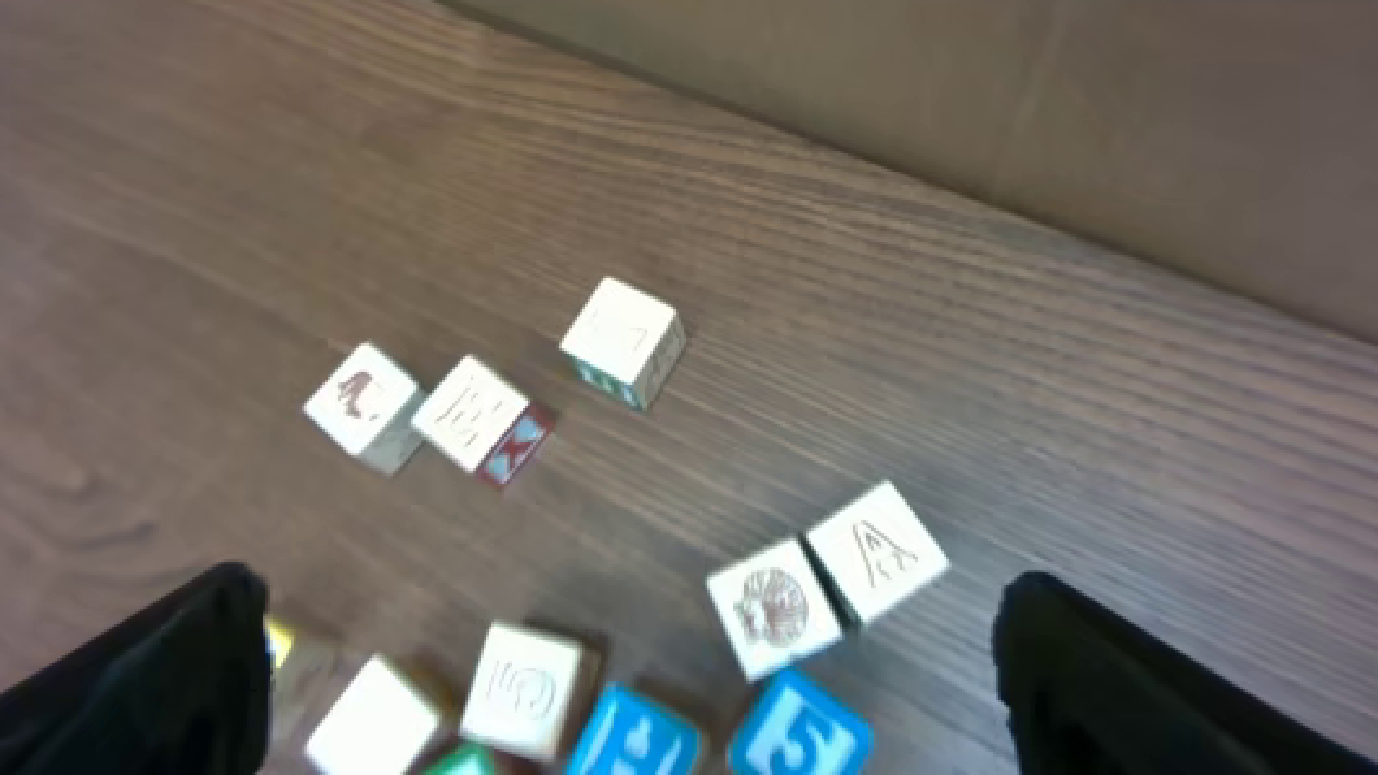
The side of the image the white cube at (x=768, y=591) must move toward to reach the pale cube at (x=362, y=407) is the left.
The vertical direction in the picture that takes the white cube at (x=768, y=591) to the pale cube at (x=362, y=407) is up.
